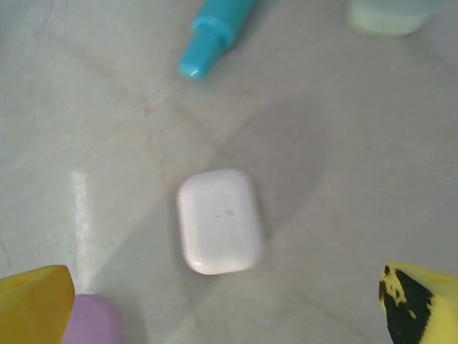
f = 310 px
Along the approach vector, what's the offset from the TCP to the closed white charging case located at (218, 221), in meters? 0.08 m ahead.
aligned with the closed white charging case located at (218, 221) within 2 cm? No.
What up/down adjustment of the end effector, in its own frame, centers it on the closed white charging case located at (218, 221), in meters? It's 0.04 m down.
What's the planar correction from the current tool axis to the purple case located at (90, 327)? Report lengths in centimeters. Go 7 cm to the left and 7 cm down.
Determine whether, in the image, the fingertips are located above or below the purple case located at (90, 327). The fingertips appear above the purple case located at (90, 327) in the image.
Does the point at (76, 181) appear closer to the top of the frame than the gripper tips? Yes.
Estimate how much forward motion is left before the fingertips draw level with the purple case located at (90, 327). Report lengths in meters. Close to 0.04 m.
